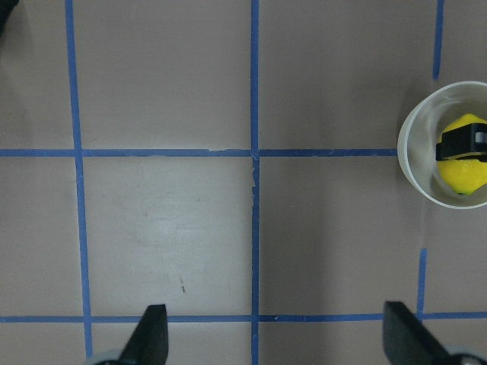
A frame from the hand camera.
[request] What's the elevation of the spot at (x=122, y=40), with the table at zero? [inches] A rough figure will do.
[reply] 0 inches
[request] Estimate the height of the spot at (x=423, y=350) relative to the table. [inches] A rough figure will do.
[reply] 15 inches
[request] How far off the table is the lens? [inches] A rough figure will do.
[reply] 19 inches
